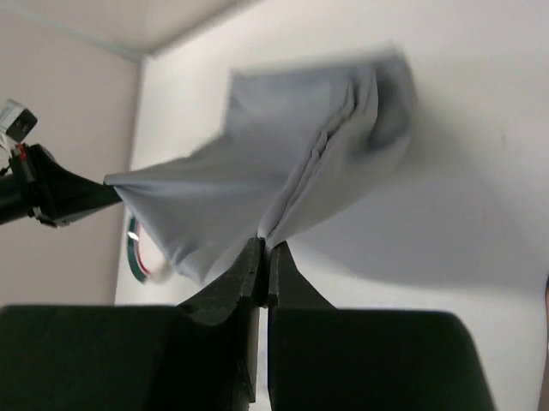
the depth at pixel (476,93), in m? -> 0.329 m
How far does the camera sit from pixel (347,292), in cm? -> 39.8 cm
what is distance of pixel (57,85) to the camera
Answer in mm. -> 759 mm
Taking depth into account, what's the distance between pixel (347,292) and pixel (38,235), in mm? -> 707 mm
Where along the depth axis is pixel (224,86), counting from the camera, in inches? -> 24.5 in
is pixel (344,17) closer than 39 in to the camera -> yes
